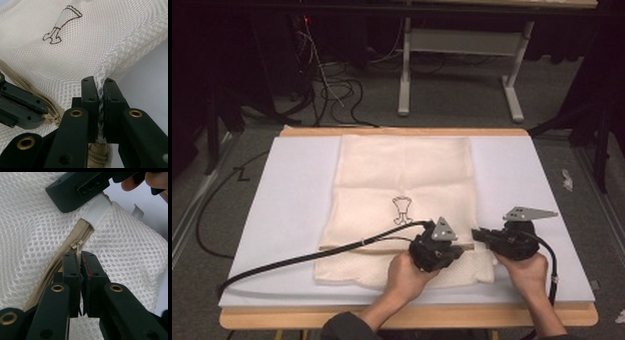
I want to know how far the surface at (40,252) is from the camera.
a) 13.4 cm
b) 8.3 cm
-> a) 13.4 cm
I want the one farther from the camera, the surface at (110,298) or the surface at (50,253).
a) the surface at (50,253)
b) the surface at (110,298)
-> a) the surface at (50,253)
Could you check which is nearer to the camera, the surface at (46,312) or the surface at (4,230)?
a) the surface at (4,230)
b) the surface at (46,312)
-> b) the surface at (46,312)
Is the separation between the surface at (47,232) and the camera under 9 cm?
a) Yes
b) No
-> b) No
